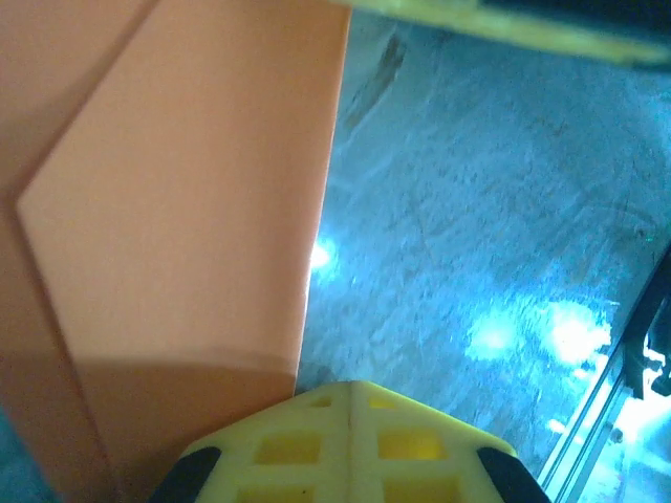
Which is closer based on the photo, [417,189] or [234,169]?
[234,169]

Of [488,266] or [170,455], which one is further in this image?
[488,266]

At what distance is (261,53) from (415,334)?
7.6 cm

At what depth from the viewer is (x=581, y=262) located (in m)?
0.179

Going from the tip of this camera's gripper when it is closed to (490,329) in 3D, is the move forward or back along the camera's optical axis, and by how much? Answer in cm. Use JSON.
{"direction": "forward", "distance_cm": 4.2}

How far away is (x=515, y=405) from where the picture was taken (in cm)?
16.0

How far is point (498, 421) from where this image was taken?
6.02 inches

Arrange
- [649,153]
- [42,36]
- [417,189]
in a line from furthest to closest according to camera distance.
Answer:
[649,153] → [417,189] → [42,36]

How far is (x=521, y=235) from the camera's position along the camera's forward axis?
0.138 meters

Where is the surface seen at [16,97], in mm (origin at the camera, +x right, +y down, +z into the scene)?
(-39, -19, 49)

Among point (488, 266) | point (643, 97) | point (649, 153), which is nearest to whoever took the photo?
point (488, 266)

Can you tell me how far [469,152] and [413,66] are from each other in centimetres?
3.0

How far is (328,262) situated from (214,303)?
0.083ft

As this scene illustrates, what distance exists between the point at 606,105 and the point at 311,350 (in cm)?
16.1

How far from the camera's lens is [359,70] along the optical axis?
81mm

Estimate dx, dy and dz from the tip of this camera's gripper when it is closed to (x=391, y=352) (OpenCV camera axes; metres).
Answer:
(0.012, -0.010, 0.011)

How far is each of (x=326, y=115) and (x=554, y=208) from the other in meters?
0.109

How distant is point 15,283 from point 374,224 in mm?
64

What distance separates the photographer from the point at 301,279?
0.267ft

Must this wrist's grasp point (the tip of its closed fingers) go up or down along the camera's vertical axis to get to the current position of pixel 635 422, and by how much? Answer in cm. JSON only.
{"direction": "down", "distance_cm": 9.1}

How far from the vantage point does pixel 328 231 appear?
3.30 inches

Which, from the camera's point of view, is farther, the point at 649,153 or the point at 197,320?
the point at 649,153

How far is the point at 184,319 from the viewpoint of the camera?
0.066m

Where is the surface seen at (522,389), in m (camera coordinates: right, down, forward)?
(0.072, 0.054, 0.162)

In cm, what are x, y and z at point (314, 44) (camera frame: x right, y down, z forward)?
(-0.5, -3.7, 7.4)

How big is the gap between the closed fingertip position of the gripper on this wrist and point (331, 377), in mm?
8

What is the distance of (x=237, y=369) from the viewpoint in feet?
0.242
